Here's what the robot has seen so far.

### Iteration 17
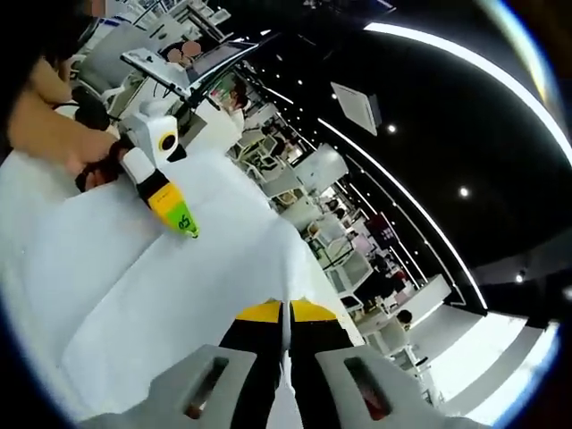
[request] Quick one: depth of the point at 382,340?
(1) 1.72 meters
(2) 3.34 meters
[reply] (1) 1.72 meters
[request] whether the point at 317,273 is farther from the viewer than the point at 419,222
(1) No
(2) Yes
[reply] (1) No
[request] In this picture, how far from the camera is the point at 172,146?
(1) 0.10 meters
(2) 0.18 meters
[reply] (2) 0.18 meters

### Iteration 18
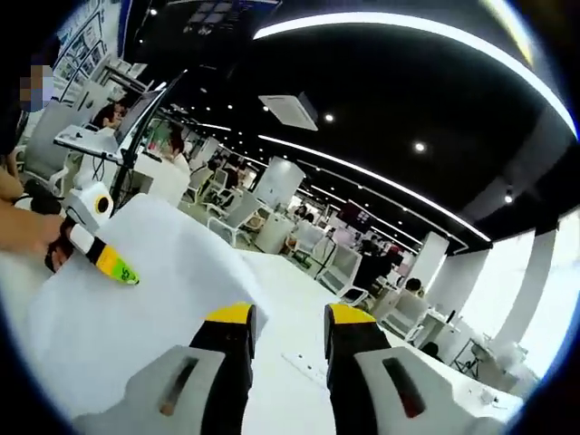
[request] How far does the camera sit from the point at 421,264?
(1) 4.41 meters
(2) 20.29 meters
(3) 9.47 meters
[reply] (1) 4.41 meters
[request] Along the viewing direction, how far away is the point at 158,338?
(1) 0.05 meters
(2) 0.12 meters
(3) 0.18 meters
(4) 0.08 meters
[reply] (3) 0.18 meters
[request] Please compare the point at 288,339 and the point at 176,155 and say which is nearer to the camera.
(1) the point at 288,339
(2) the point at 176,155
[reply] (1) the point at 288,339
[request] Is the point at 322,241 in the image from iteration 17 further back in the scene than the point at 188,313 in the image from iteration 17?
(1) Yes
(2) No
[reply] (1) Yes
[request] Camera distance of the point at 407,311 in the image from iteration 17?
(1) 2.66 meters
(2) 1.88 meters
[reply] (2) 1.88 meters
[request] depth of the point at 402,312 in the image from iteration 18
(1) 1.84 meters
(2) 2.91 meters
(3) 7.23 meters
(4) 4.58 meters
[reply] (1) 1.84 meters
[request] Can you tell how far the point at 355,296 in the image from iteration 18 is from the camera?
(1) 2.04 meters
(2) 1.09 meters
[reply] (1) 2.04 meters
